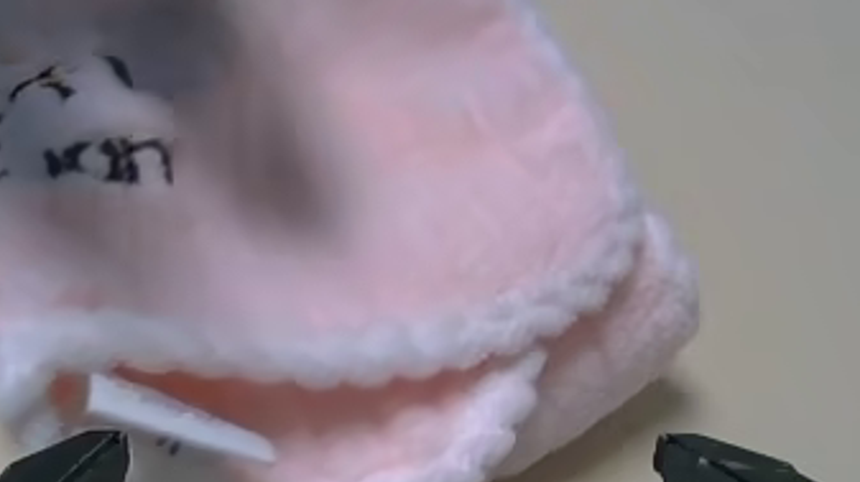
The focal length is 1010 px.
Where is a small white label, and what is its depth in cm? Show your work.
Pixel: (123, 406)
Endpoints: (88, 396), (267, 440)
Span in the image = sqrt((267 - 88)^2 + (440 - 396)^2) = 184 px
Real span ≈ 2.9 cm
Depth = focal length * real span / span in the image = 1010 * 2.9 / 184 = 15.9 cm
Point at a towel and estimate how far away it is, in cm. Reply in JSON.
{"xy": [315, 202], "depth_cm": 19.0}
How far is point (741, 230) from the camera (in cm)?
25.3
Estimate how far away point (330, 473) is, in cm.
16.5
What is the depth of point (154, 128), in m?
0.192
